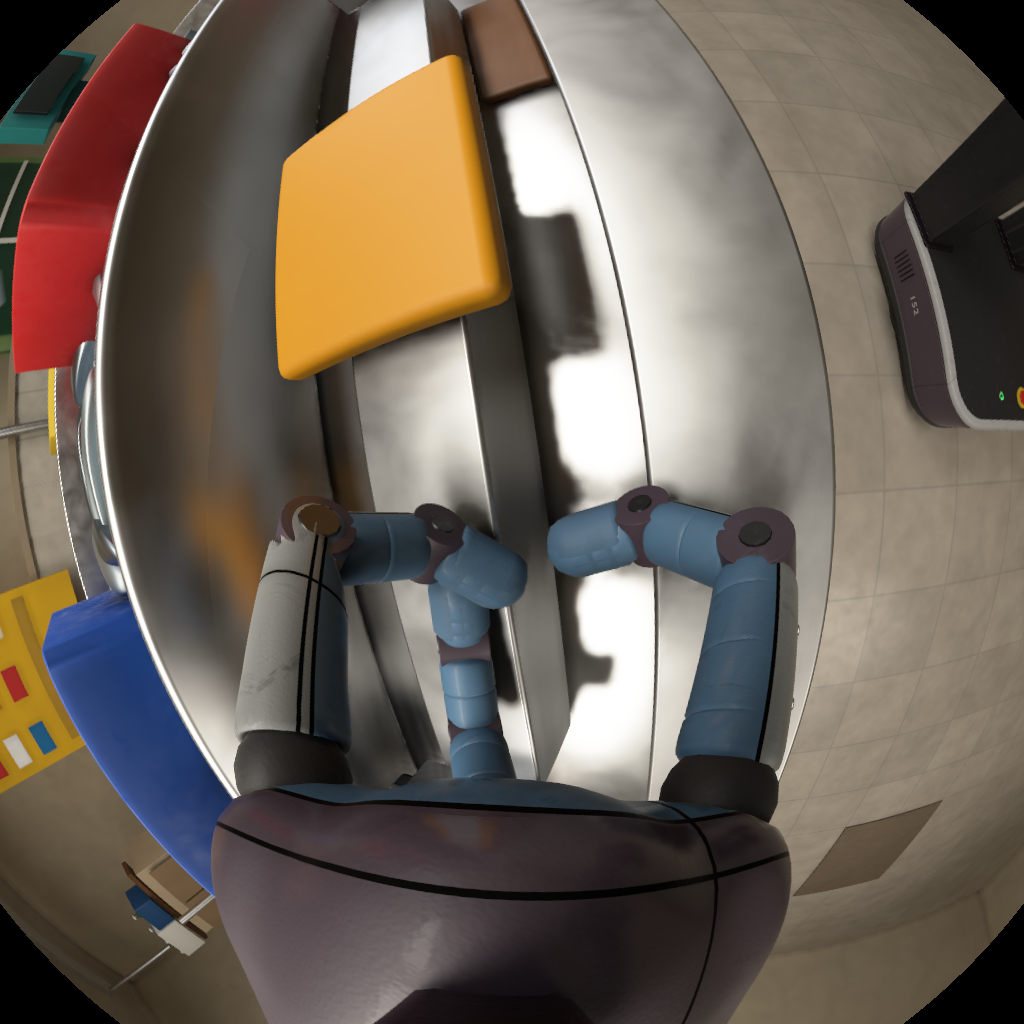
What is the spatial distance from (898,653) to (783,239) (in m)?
1.38

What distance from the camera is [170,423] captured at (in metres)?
0.12

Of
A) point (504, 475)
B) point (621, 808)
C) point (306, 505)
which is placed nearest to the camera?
point (621, 808)

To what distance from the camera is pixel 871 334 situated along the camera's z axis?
611 millimetres

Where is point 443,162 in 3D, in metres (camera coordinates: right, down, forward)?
(-0.019, -0.098, 0.076)

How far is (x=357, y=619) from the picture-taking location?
217mm

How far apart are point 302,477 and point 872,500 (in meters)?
1.17

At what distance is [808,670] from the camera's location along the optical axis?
0.320 ft

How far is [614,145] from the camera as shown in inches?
3.28

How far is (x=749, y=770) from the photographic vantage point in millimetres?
38

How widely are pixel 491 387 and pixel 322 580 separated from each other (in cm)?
8.2

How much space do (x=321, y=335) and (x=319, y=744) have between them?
0.11m

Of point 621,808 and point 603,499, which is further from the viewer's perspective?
point 603,499

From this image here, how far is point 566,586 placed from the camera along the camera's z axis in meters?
0.17

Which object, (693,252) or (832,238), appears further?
(832,238)

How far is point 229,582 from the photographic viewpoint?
0.468 feet

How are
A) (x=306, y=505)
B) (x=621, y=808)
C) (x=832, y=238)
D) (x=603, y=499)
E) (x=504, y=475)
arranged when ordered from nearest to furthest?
(x=621, y=808) < (x=306, y=505) < (x=504, y=475) < (x=603, y=499) < (x=832, y=238)

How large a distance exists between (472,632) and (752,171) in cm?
17.1

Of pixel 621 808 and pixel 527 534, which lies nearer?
pixel 621 808

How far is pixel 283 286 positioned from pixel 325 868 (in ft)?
0.51

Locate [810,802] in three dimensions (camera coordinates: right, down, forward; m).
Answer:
(1.174, 1.142, 0.892)

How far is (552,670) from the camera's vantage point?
159 mm

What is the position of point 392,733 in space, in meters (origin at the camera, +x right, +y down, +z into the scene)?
(-0.082, 0.153, 0.230)
